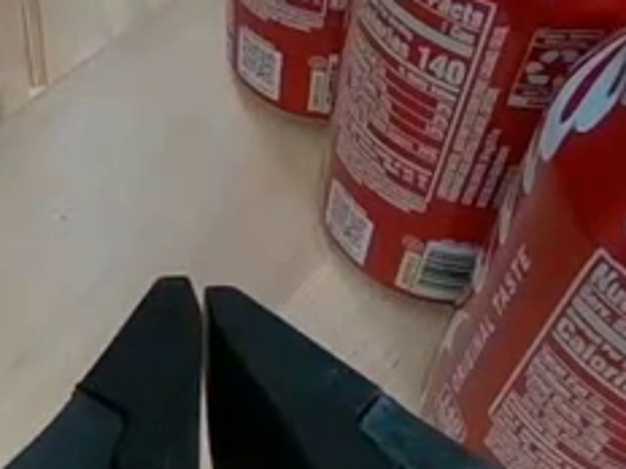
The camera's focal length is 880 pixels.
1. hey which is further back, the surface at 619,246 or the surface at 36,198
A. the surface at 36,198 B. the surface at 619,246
A
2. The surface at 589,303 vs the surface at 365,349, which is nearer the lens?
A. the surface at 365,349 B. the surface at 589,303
B
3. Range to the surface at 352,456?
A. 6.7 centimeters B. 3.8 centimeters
A
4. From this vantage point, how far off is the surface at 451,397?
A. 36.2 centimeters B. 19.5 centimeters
B
